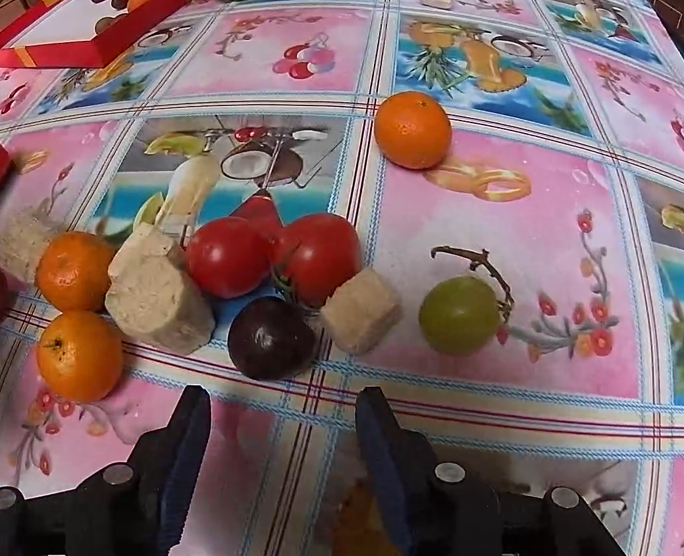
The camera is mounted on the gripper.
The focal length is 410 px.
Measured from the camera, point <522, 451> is 124 millimetres away.
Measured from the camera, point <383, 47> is 241 millimetres away.
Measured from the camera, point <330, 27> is 259 millimetres away.
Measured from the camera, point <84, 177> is 197 millimetres away.
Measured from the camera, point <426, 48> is 241 millimetres away.
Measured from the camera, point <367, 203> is 176 millimetres away.
